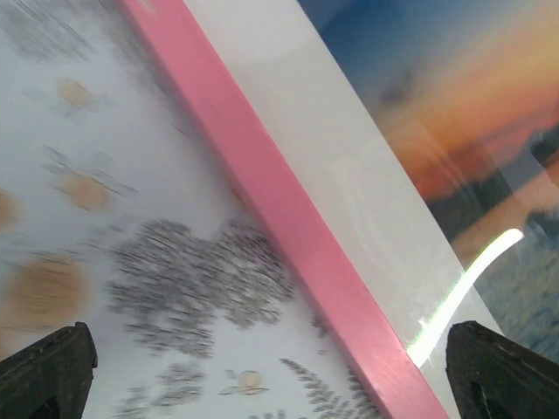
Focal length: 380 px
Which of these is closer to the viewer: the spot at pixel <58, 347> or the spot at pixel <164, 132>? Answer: The spot at pixel <58, 347>
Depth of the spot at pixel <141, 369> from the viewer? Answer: 15.1 cm
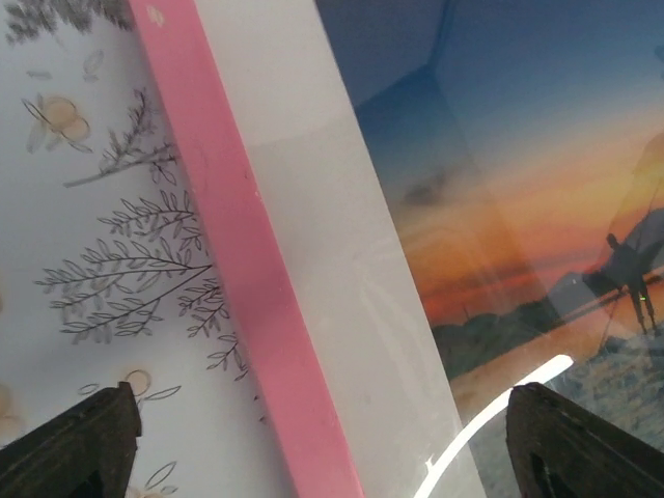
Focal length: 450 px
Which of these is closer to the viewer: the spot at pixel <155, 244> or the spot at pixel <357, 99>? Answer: The spot at pixel <155, 244>
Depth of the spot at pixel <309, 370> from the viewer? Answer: 16.3 cm
